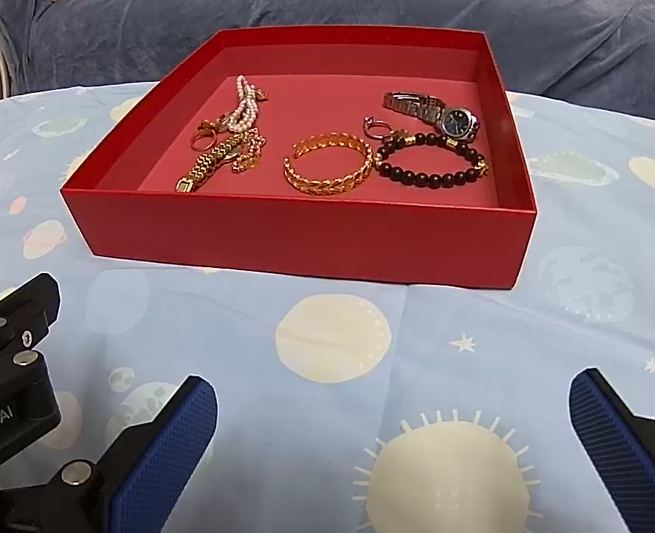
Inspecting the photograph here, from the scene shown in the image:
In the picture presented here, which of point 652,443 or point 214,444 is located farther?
point 214,444

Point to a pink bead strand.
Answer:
(245,103)

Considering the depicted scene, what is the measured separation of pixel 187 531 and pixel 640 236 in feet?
0.915

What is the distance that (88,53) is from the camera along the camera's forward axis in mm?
880

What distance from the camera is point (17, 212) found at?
0.934 ft

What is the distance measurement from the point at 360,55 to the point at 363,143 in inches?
4.96

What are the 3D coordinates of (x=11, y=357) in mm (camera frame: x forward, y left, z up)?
(93, 82, -24)

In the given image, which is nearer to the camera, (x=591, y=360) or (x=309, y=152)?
(x=591, y=360)

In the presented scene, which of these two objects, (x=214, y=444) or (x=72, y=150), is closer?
(x=214, y=444)

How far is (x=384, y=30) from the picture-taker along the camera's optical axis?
1.120 feet

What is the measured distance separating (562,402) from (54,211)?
33.2 centimetres

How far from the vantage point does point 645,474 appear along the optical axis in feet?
0.197

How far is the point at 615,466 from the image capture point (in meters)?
0.073

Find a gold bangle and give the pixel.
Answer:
(327, 165)

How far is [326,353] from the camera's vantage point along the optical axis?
19.3cm

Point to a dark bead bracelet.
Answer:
(432, 165)

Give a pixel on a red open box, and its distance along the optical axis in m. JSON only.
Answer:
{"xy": [301, 239], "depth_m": 0.204}

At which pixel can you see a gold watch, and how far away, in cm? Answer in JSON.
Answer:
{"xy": [210, 165], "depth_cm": 28.2}

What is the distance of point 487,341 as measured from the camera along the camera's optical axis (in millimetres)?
189

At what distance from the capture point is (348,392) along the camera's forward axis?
0.588ft

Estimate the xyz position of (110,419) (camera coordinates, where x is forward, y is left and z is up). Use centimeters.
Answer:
(17.6, 9.8, -6.8)

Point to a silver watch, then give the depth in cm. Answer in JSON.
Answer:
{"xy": [433, 113], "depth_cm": 30.8}

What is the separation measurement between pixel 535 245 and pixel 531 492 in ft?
0.437
